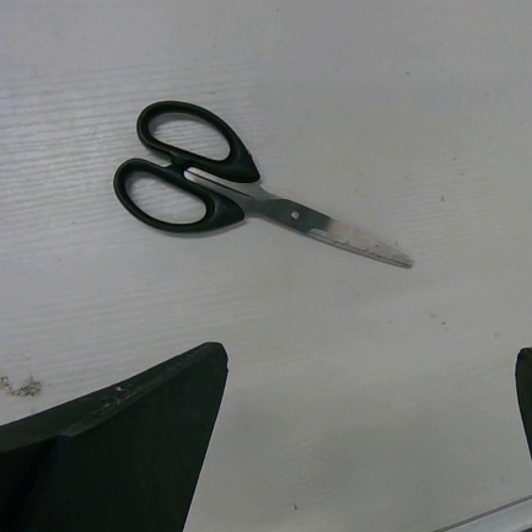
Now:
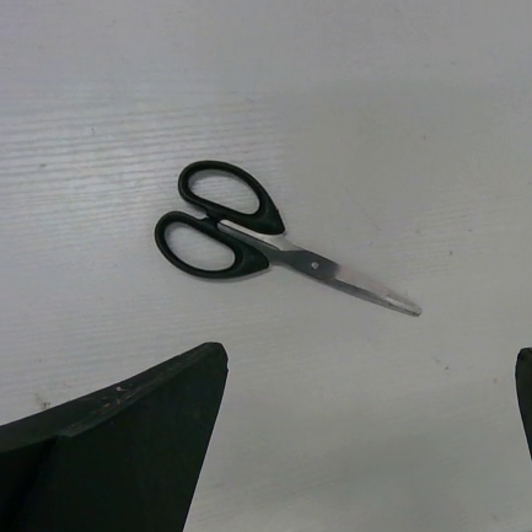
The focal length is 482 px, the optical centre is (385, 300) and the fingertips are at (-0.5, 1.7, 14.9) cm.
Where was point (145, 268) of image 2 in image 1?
[105, 224]
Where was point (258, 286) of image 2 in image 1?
[233, 241]
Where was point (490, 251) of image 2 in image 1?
[485, 197]
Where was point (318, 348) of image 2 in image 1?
[303, 305]
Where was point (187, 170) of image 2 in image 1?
[146, 112]
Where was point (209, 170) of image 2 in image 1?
[171, 112]
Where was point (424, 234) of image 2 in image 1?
[412, 179]
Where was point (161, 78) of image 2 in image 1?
[111, 11]
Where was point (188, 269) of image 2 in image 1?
[155, 223]
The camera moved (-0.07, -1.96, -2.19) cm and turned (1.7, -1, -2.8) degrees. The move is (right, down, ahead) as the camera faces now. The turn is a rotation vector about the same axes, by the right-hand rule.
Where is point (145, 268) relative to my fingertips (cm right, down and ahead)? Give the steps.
Match in image 1: (105, 224)
Lens distortion: small
Corrected for the turn = (105, 224) rotated by (-1.7, 1, 2.8) degrees = (121, 226)
Parallax in y = 226 - 268 = -42 px
Pixels from centre = 226 - 300 = -74 px
Depth = (focal length * move down - pixels from centre * move ahead) / parallax = (482 * (-1.96) - (-74) * (-2.19)) / (-42) = (-944.72 - 162.06) / (-42) = -1106.78 / (-42) = 26.4 cm
Right of the camera ≈ -13.3 cm
Down from the camera ≈ -1.8 cm
Offset = (right, down, depth) - fingertips = (-13.3, -1.8, 26.4) - (-0.5, 1.7, 14.9) = (-12.8, -3.5, 11.5) cm
Between the fingers? no
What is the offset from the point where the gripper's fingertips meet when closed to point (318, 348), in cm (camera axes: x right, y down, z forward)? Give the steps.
Match in image 1: (303, 305)
Lens distortion: small
Corrected for the turn = (303, 305) rotated by (-1.7, 1, 2.8) degrees = (311, 315)
Parallax in y = 315 - 348 = -33 px
Pixels from centre = 315 - 300 = 15 px
Depth = (focal length * move down - pixels from centre * move ahead) / parallax = (482 * (-1.96) - 15 * (-2.19)) / (-33) = (-944.72 - (-32.85)) / (-33) = -911.87 / (-33) = 27.6 cm
Right of the camera = (x - centre x) * depth / focal length = (318 - 385) * 27.6 / 482 = -3.8 cm
Down from the camera = (y - centre y) * depth / focal length = (348 - 300) * 27.6 / 482 = 2.7 cm
Offset = (right, down, depth) - fingertips = (-3.8, 2.7, 27.6) - (-0.5, 1.7, 14.9) = (-3.3, 1.0, 12.7) cm
Between the fingers? no
